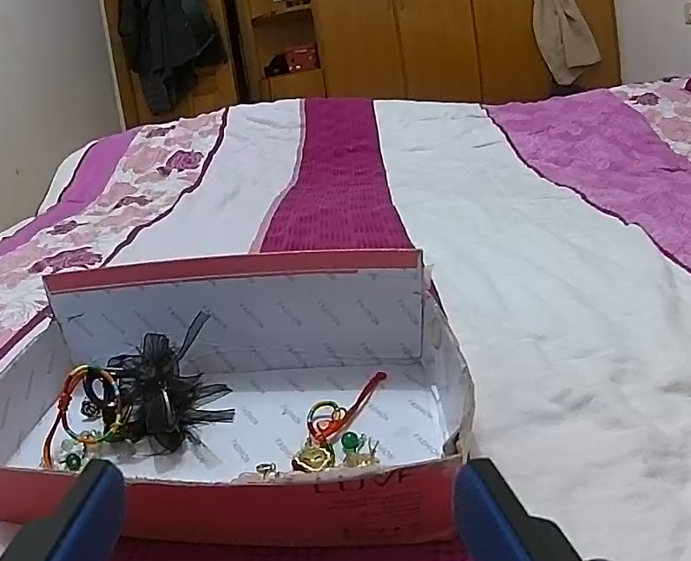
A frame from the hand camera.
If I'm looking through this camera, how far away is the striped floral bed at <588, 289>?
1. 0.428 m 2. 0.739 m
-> 1. 0.428 m
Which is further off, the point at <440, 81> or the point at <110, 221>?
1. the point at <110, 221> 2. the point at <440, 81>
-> 2. the point at <440, 81>
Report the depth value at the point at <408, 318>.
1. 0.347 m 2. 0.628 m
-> 1. 0.347 m
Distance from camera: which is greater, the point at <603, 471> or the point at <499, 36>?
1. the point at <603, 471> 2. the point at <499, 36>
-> 2. the point at <499, 36>
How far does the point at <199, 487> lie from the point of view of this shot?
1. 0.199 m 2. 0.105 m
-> 1. 0.199 m
